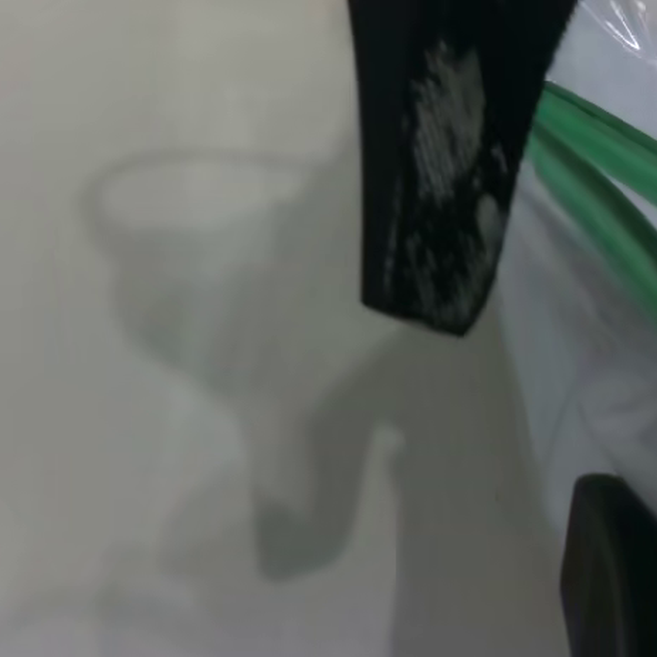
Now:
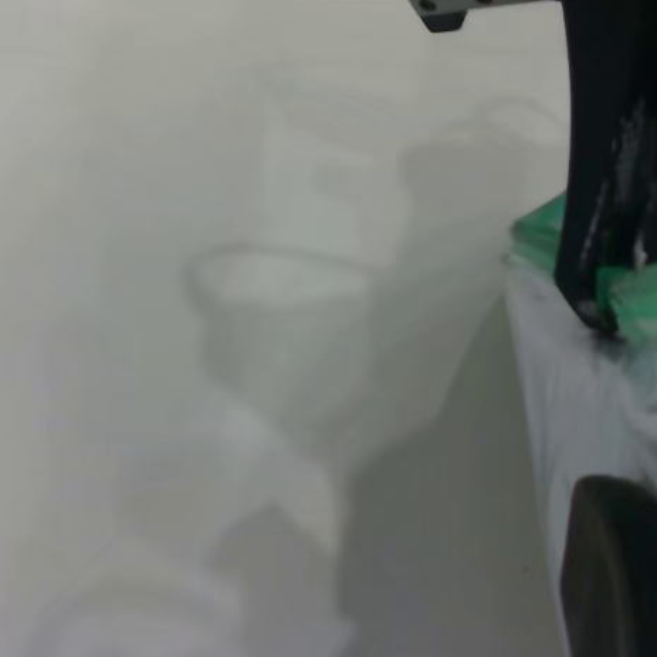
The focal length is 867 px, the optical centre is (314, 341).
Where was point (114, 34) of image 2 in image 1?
out of view
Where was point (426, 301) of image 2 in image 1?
[347, 180]
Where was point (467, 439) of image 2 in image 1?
[407, 346]
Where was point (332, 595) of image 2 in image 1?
[260, 567]
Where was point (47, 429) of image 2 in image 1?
out of view
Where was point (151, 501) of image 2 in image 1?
[35, 487]
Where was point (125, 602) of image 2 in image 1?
[14, 618]
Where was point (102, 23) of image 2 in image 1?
out of view
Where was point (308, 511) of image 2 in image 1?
[225, 468]
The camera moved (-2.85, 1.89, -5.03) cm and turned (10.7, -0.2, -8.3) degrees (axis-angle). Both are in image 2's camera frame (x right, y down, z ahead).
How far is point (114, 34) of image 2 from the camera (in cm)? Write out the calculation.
Same point in image 1: out of view, so can't triangulate
Depth by eye: about 44.1 cm
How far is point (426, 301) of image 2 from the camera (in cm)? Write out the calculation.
Same point in image 1: (347, 180)
Lens distortion: small
Without the rotation = (347, 180) rotated by (-10.7, 0.2, 8.3) degrees = (360, 350)
Shift in x = 360 - 426 = -66 px
Pixels from centre = 360 - 314 = 46 px
Depth = (focal length * move right - pixels from centre * move ahead) / shift = (867 * (-2.85) - 46 * (-5.03)) / (-66) = (-2470.95 - (-231.38)) / (-66) = -2239.57 / (-66) = 33.9 cm
